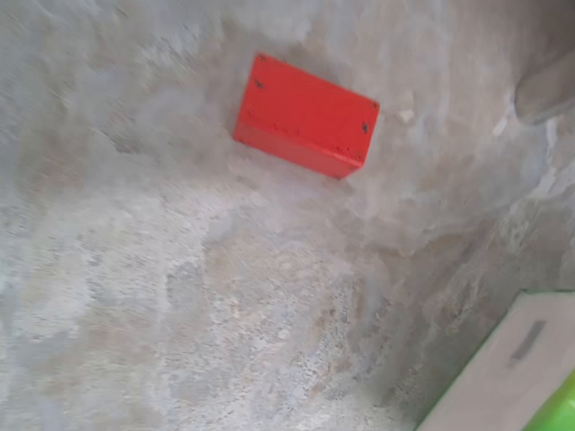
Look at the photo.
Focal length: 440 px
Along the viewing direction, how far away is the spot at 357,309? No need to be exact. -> 212 mm
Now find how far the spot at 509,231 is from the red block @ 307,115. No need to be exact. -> 125 mm
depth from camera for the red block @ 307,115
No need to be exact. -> 187 mm
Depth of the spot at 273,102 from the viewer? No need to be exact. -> 185 mm
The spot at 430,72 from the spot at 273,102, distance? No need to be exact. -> 92 mm
